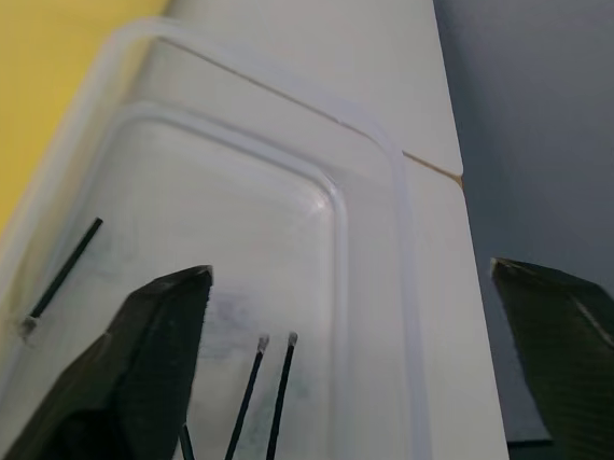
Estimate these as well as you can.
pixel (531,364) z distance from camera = 85 millimetres
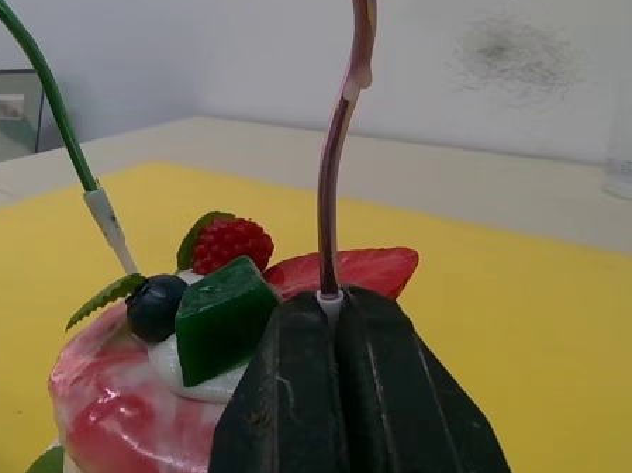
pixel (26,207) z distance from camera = 428 millimetres
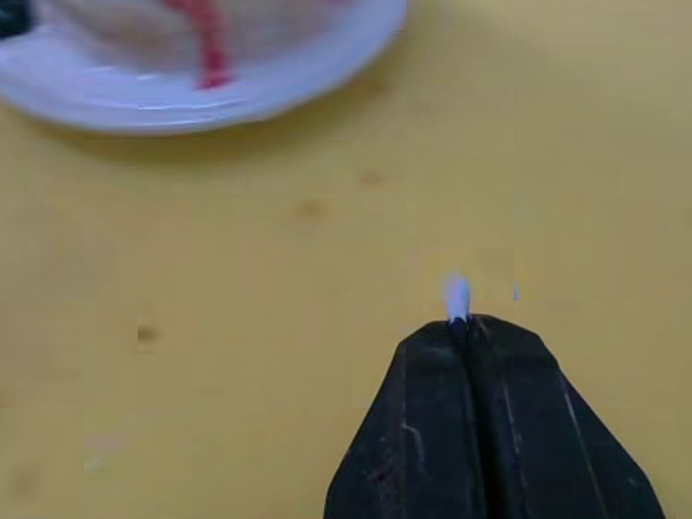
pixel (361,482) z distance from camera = 65 millimetres
